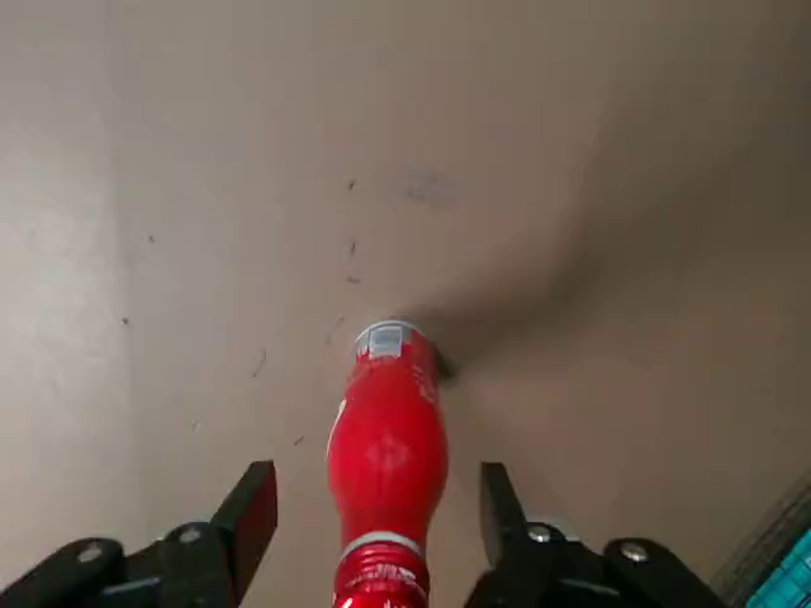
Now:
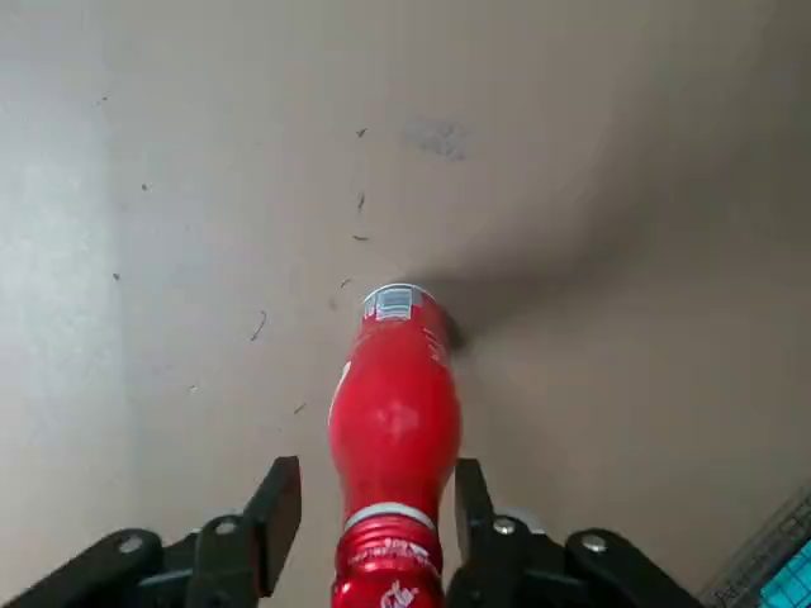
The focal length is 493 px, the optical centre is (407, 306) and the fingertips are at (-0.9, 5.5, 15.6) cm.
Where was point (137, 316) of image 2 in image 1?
[144, 356]
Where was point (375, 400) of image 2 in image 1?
[368, 437]
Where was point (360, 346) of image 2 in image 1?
[354, 385]
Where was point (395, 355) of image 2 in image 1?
[387, 393]
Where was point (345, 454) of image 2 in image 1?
[342, 487]
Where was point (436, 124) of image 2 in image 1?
[420, 174]
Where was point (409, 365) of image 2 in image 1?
[400, 402]
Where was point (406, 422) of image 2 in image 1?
[396, 457]
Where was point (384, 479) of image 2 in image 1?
[376, 510]
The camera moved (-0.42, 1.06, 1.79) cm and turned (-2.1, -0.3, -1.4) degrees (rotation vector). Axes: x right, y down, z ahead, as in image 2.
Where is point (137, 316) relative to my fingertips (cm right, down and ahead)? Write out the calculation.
In image 1: (144, 356)
Lens distortion: small, but there's too little parallax to triangulate reliably
Depth ≈ 28.7 cm
Right of the camera ≈ -15.9 cm
Down from the camera ≈ 0.6 cm
From the fingertips = (right, down, depth) - fingertips = (-15.9, 0.6, 28.7) - (-0.9, 5.5, 15.6) = (-15.0, -4.9, 13.1) cm
Would closing now pinch that exact spot? no
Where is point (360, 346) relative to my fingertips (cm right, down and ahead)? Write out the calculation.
In image 1: (354, 385)
Lens distortion: small
With the camera's turn undone = (354, 385) rotated by (2.1, 0.3, 1.4) degrees = (355, 365)
Parallax in y = 365 - 346 = 19 px
Pixels from centre = 365 - 306 = 59 px
Depth = (focal length × move down - pixels from centre × move ahead) / parallax = (493 × 1.06 - 59 × 1.79) / 19 = (522.58 - 105.61) / 19 = 416.97 / 19 = 21.9 cm
Right of the camera = (x - centre x) × depth / focal length = (360 - 407) × 21.9 / 493 = -2.1 cm
Down from the camera = (y - centre y) × depth / focal length = (346 - 306) × 21.9 / 493 = 1.8 cm
From the fingertips = (right, down, depth) - fingertips = (-2.1, 1.8, 21.9) - (-0.9, 5.5, 15.6) = (-1.2, -3.7, 6.3) cm
Would closing now pinch that exact spot? no
